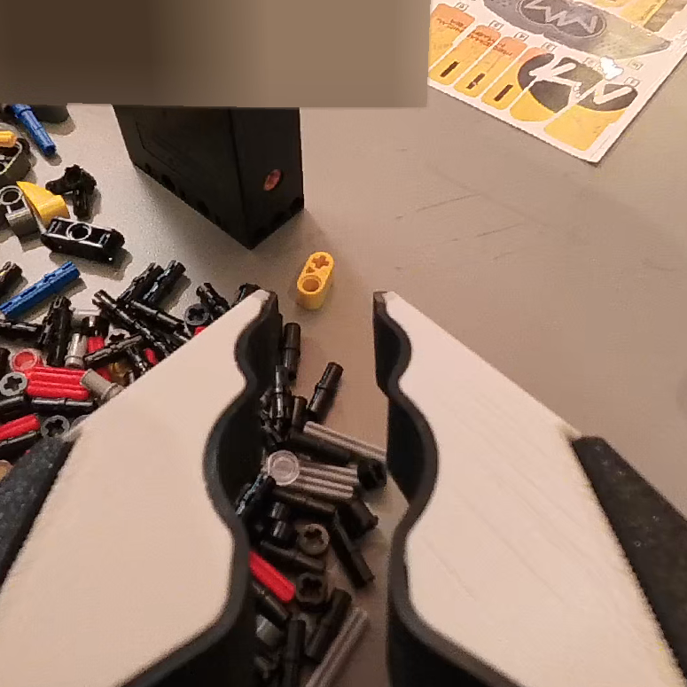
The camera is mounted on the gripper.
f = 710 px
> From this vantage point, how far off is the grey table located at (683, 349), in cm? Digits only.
19.9
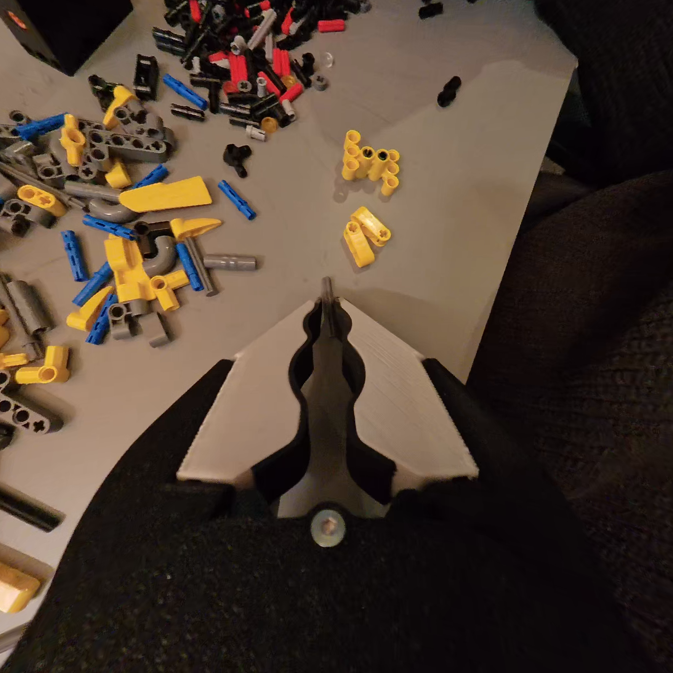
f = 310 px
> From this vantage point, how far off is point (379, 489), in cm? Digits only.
7.3
